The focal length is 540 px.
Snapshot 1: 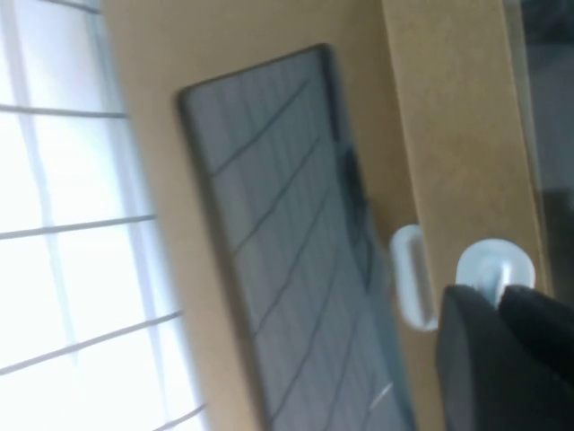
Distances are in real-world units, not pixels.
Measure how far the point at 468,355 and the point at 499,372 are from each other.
0.010 m
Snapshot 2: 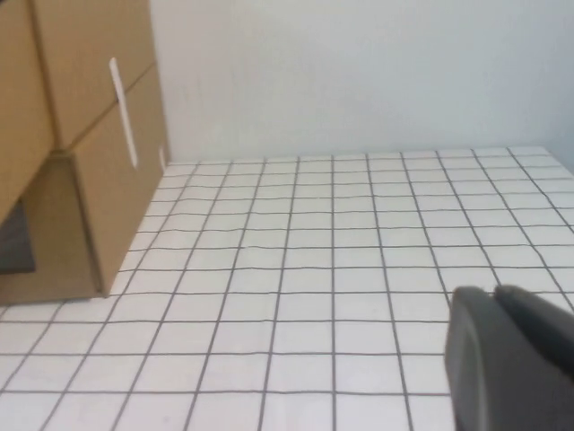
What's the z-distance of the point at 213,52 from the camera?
0.694 m
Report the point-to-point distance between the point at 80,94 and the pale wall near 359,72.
0.373 m
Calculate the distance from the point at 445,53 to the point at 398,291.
0.364 m
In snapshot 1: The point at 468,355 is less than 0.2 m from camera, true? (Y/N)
Y
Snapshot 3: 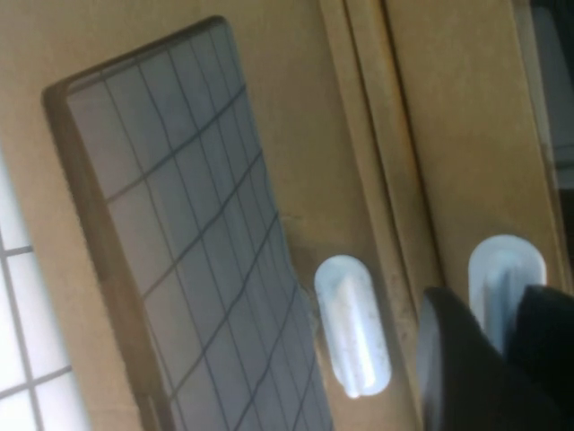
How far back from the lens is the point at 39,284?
0.212 m
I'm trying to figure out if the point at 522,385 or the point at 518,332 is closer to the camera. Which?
the point at 522,385
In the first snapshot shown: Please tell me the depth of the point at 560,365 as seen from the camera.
0.092 m
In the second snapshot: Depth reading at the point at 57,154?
0.419 m
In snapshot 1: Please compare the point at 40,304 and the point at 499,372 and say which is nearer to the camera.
the point at 499,372
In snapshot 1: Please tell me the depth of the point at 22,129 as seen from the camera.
0.219 m
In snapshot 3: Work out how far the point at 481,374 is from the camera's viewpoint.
0.078 m
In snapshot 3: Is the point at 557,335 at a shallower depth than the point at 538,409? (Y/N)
N
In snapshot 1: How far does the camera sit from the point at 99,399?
0.229 m
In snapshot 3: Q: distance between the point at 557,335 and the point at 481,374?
0.032 m
